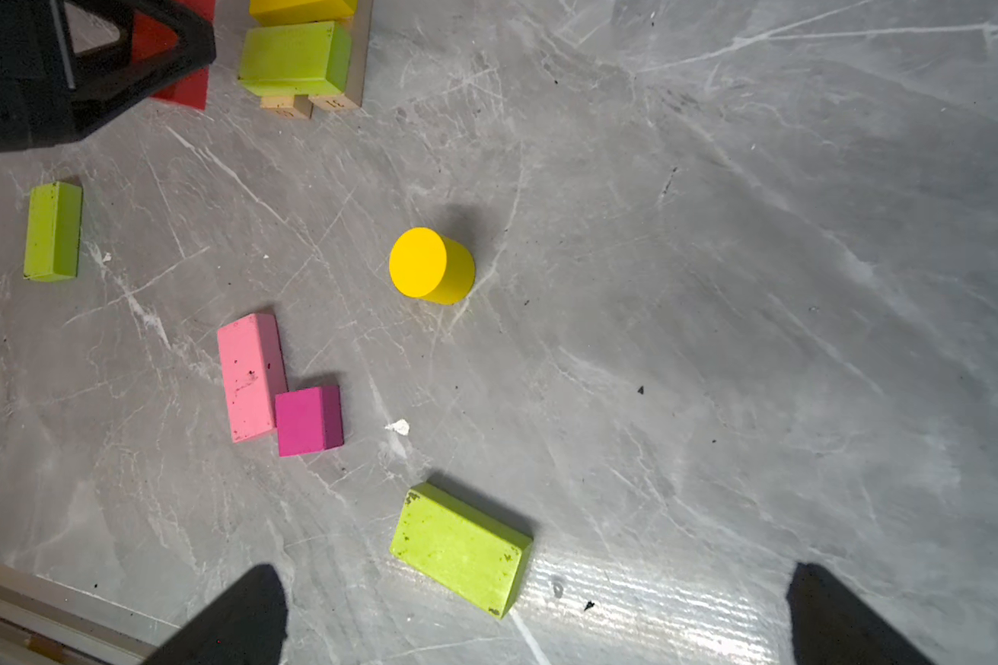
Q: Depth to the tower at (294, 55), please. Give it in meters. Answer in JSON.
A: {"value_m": 0.269}
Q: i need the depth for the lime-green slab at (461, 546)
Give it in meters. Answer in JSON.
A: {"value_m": 0.226}
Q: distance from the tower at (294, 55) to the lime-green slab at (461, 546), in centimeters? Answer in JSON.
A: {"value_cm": 24.4}
